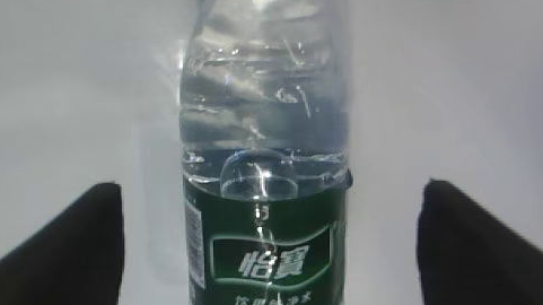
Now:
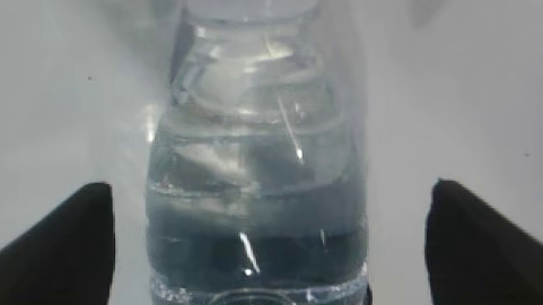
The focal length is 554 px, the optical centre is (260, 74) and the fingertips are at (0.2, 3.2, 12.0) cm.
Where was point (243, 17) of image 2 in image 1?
out of view
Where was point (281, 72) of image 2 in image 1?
out of view
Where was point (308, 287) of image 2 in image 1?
[302, 153]
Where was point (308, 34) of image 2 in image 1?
out of view
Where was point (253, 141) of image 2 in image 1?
[262, 46]
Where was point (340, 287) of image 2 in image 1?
[326, 156]
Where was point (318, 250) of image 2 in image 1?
[309, 124]
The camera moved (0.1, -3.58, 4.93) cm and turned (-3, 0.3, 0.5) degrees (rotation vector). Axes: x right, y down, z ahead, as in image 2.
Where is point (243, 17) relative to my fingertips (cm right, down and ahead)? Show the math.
In image 1: out of view, so can't triangulate
Depth by eye ~ 12.1 cm
Right of the camera = (x - centre x) * depth / focal length = (243 - 260) * 12.1 / 554 = -0.4 cm
Down from the camera = (y - centre y) * depth / focal length = (17 - 74) * 12.1 / 554 = -1.2 cm
From the fingertips = (right, down, depth) - fingertips = (-0.4, -1.2, 12.1) - (0.2, 3.2, 12.0) = (-0.6, -4.4, 0.1) cm
Would the fingertips close on that exact spot? no
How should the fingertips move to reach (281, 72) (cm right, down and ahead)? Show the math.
In image 1: out of view, so can't triangulate
Depth by eye ~ 13.7 cm
Right of the camera = (x - centre x) * depth / focal length = (281 - 260) * 13.7 / 554 = 0.5 cm
Down from the camera = (y - centre y) * depth / focal length = (72 - 74) * 13.7 / 554 = 0.0 cm
From the fingertips = (right, down, depth) - fingertips = (0.5, 0.0, 13.7) - (0.2, 3.2, 12.0) = (0.3, -3.2, 1.7) cm
Would the fingertips close on that exact spot? no
